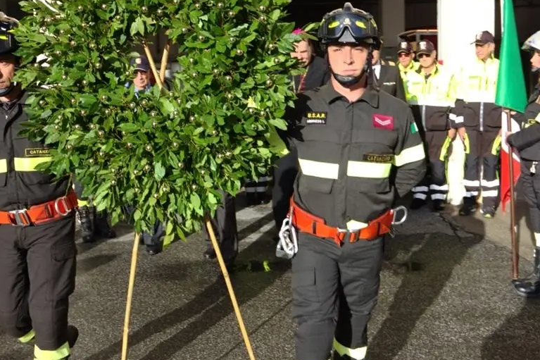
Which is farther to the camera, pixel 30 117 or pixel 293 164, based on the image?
pixel 293 164

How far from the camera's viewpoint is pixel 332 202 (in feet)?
11.2

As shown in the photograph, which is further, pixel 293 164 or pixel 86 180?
pixel 293 164

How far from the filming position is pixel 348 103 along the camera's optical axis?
11.3 feet

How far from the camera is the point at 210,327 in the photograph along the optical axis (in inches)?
195

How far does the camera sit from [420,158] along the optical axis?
11.7 feet

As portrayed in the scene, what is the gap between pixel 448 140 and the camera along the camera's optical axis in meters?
8.89

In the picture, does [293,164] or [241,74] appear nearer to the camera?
[241,74]

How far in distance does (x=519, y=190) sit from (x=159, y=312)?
3.61 m

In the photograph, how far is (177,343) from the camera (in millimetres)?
4671

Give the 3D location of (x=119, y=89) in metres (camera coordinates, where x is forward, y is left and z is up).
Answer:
(3.25, 0.78, 0.47)

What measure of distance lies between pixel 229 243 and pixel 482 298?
2.38m

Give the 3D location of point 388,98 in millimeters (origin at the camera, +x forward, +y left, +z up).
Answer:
(3551, -655, 449)

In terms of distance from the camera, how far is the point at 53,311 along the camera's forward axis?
3487mm

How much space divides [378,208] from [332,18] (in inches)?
41.0

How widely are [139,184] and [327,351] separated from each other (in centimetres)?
130

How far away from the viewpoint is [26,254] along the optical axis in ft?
12.0

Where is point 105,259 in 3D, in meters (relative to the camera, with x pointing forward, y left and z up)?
(6.74, 1.77, -0.85)

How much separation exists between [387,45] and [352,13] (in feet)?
43.4

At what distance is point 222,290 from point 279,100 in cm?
297

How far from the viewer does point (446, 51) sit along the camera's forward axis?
9231 millimetres
